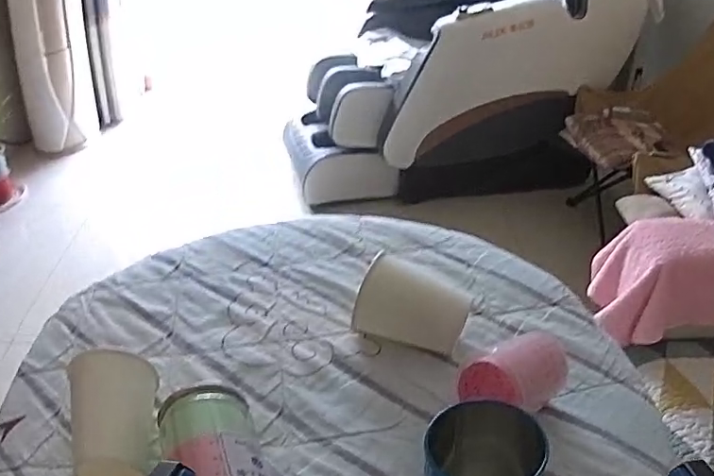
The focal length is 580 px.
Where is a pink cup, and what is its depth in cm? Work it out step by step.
Location: (522, 372)
Opposite edges: (460, 371), (567, 371)
Apparent size = 567 − 460 = 107 px
Actual size ≈ 8.2 cm
Distance from the camera = focal length × actual size / apparent size = 580 × 8.2 / 107 = 44.4 cm
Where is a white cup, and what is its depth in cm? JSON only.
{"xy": [112, 389], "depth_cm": 36.2}
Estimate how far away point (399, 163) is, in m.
1.940
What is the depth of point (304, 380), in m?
0.464
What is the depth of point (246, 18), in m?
2.807
